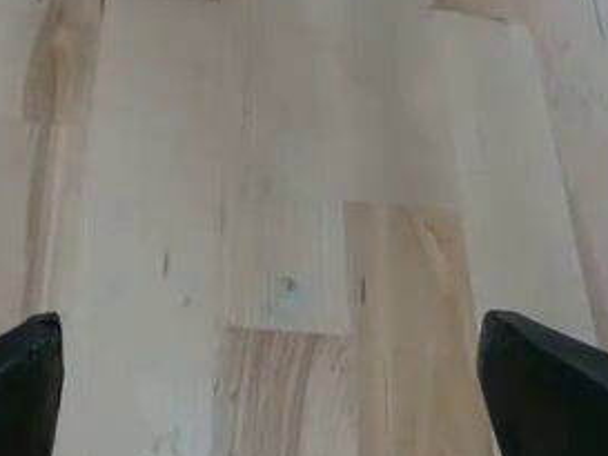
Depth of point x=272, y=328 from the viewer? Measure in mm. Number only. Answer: 225
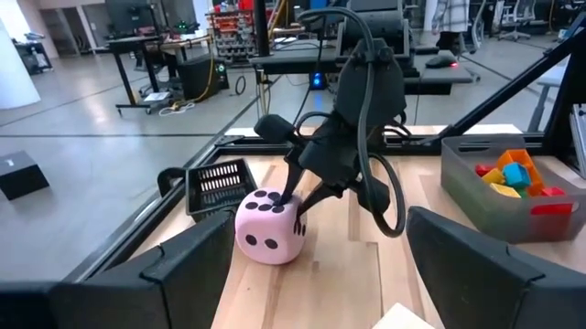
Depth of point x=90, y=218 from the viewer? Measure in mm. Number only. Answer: 2040
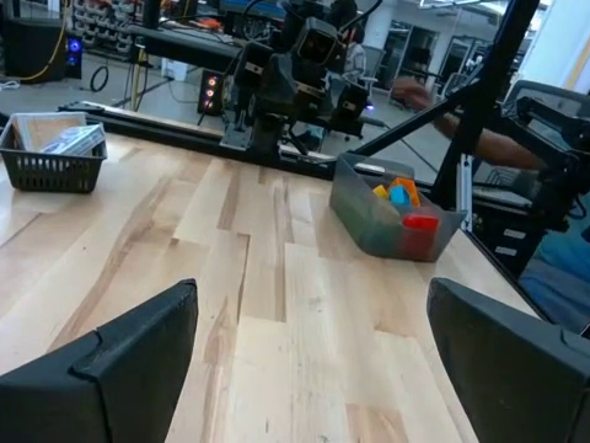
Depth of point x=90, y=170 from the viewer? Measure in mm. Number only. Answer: 463
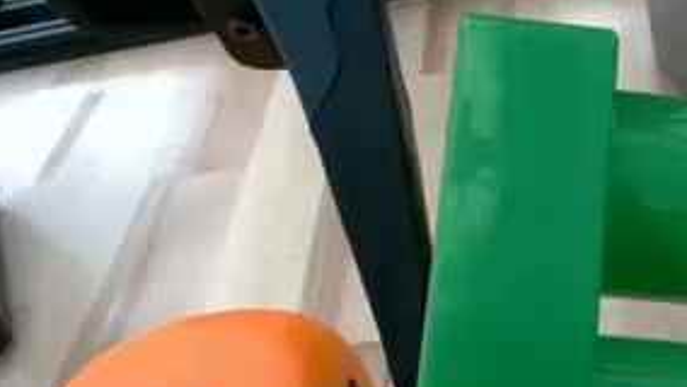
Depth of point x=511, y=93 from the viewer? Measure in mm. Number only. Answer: 88
